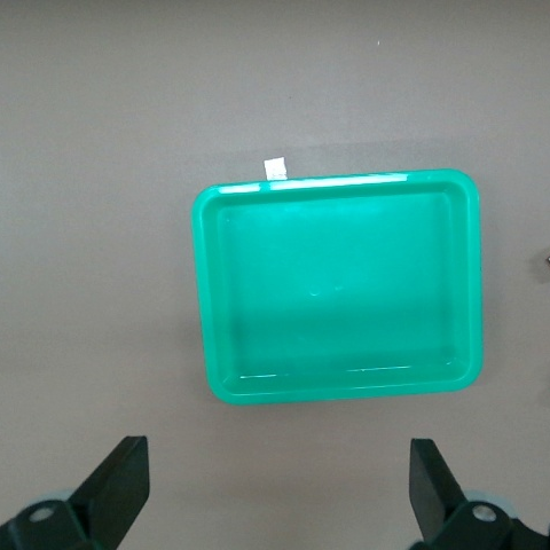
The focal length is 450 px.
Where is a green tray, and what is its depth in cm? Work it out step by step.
Position in the image: (339, 283)
Edges: (199, 296), (479, 278)
Size in the image = sqrt((479 - 199)^2 + (296 - 278)^2) = 281 px
True size ≈ 32.9 cm
Distance = focal length * true size / size in the image = 450 * 32.9 / 281 = 52.7 cm
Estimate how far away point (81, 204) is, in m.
0.536
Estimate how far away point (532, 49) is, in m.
0.514
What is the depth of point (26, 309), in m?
0.552
